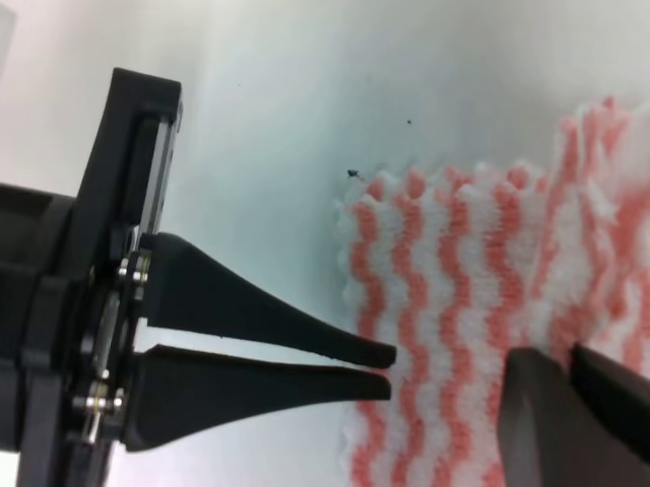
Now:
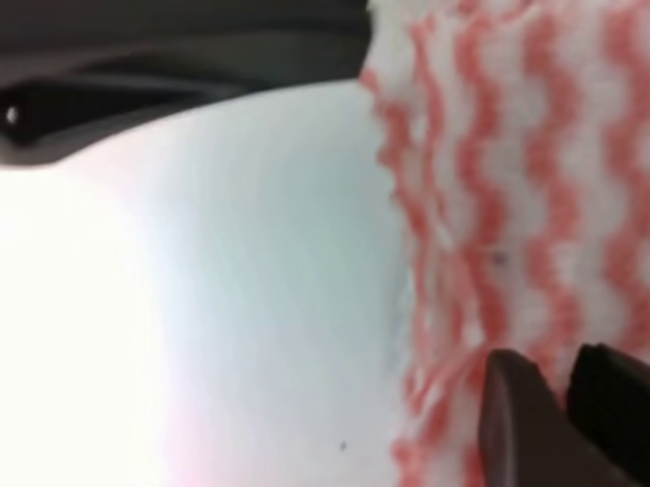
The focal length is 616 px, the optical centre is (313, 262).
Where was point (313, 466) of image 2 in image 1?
out of view
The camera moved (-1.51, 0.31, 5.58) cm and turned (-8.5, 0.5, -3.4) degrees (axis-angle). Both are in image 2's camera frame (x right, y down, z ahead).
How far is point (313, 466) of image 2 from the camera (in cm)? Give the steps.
Match in image 1: out of view, so can't triangulate
Estimated depth: about 16.3 cm
